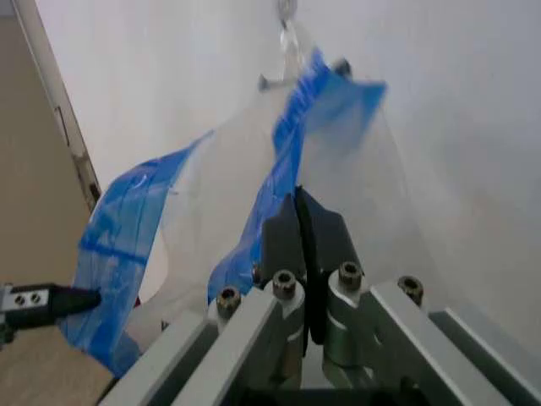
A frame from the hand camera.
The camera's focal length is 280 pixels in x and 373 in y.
[INFO] the spot at pixel (68, 66) camera depth: 32.1 inches
[INFO] camera depth of the spot at pixel (329, 49): 17.0 inches
[INFO] the spot at pixel (254, 30) depth: 19.2 inches
[INFO] the spot at pixel (185, 92)-the spot at pixel (417, 202) closer to camera: the spot at pixel (417, 202)
